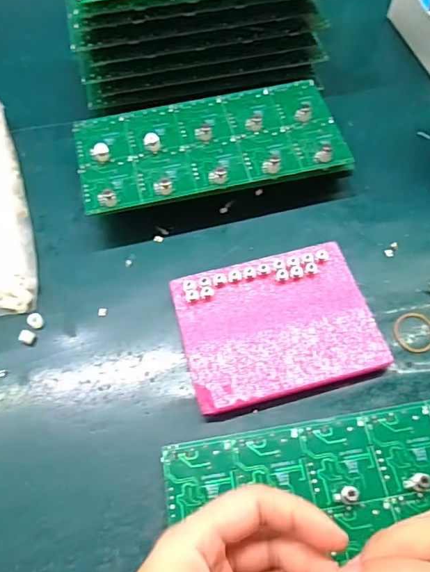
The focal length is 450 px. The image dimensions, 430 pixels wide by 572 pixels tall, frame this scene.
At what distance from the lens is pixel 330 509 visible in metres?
0.27

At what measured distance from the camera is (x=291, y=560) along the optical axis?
206mm

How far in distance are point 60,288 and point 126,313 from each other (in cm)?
6.0

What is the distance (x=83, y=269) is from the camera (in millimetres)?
375

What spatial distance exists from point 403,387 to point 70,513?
0.790 ft

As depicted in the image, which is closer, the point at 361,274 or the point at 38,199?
the point at 361,274

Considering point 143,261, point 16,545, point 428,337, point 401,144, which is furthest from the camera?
point 401,144

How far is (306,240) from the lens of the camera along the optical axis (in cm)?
38.6

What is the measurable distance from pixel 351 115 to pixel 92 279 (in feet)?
1.03

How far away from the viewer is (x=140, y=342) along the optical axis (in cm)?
34.4

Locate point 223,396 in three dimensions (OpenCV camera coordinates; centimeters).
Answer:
(0.5, 7.6, 30.6)

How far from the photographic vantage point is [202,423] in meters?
0.31

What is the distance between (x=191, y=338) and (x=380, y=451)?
0.15 meters

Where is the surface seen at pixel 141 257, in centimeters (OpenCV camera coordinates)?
(-6.2, -2.4, 37.9)

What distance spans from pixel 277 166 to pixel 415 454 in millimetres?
237

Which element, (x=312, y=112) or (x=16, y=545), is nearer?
(x=16, y=545)

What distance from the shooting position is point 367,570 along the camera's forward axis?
173 mm

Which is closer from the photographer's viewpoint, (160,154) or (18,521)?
(18,521)

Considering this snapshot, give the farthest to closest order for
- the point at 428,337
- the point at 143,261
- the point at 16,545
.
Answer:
the point at 143,261 > the point at 428,337 > the point at 16,545

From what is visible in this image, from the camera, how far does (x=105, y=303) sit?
359 mm

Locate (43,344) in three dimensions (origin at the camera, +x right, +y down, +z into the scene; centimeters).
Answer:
(-13.1, 4.5, 34.5)

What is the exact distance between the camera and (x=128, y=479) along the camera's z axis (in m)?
0.29

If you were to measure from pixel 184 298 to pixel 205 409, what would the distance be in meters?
0.09
